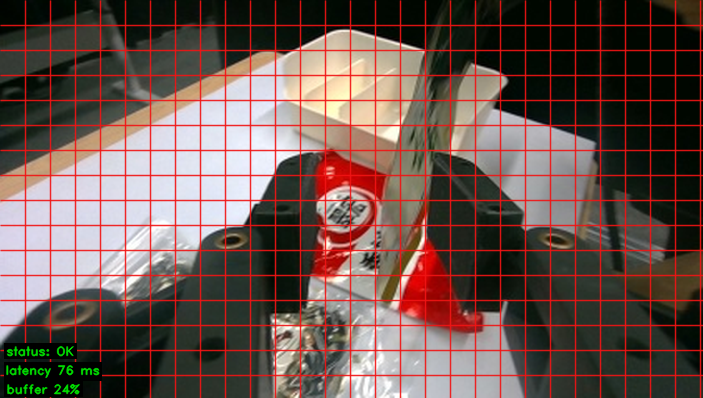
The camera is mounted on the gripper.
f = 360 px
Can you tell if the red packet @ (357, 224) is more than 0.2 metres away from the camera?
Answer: yep
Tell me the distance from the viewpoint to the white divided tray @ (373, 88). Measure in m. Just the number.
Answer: 0.447
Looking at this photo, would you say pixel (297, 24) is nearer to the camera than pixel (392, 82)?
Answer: nope
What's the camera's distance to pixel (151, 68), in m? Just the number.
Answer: 1.976
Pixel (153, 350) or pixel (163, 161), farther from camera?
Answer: pixel (163, 161)
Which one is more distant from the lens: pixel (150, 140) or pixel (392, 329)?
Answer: pixel (150, 140)
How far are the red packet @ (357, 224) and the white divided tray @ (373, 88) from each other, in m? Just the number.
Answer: 0.188
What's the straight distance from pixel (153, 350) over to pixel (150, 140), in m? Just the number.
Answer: 0.447
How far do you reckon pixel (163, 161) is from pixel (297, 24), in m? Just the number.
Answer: 0.888
